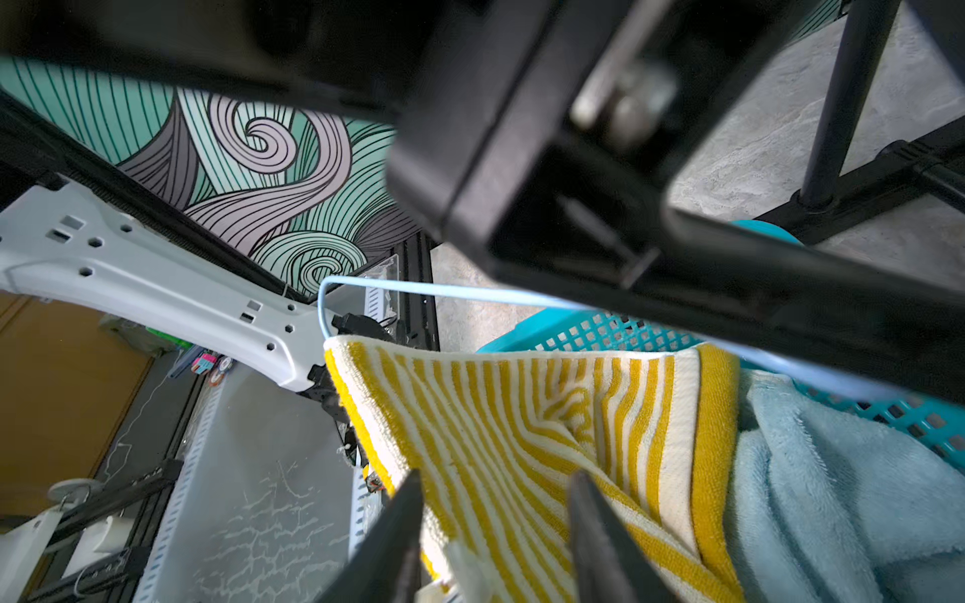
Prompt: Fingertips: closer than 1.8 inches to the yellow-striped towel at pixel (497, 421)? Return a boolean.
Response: false

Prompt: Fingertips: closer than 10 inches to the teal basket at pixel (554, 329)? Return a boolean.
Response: true

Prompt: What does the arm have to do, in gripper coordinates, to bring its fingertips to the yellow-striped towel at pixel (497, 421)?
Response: right: 0.1 inches; down: 2.1 inches; forward: 3.0 inches

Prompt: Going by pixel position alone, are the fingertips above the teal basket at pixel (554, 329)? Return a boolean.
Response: false

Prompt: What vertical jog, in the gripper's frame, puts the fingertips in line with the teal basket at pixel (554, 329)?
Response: down: 2.4 inches

